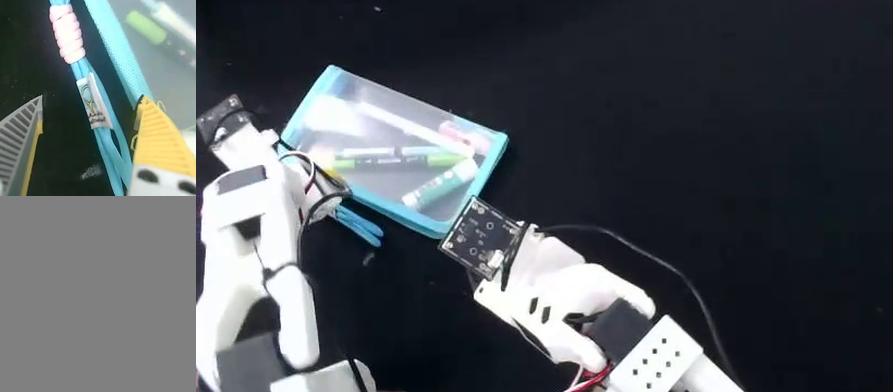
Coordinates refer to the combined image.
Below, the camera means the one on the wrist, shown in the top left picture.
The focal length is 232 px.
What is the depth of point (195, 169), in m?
0.081
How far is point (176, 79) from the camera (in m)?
0.161
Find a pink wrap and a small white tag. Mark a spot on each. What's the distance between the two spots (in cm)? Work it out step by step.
Pink wrap: pixel (66, 33), depth ≈ 12.9 cm
Small white tag: pixel (95, 102), depth ≈ 13.3 cm
Gap in the image plane ≈ 4.2 cm
Depth gap = 13.3 - 12.9 = 0.4 cm
Total distance = √(gap in the image plane² + depth gap²) = √(4.2² + 0.4²) = 4.2 cm
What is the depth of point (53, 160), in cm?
15.9
